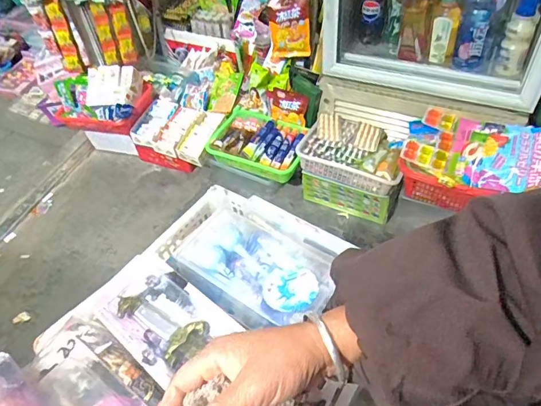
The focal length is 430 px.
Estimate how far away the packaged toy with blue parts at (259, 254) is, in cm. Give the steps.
Edge pixels: (185, 237), (325, 306)
Real span ≈ 17.8 cm
Apparent span = √((325 - 185)² + (306 - 237)²) = 156 px
Distance = focal length · real span / apparent span = 430 · 17.8 / 156 = 49.1 cm
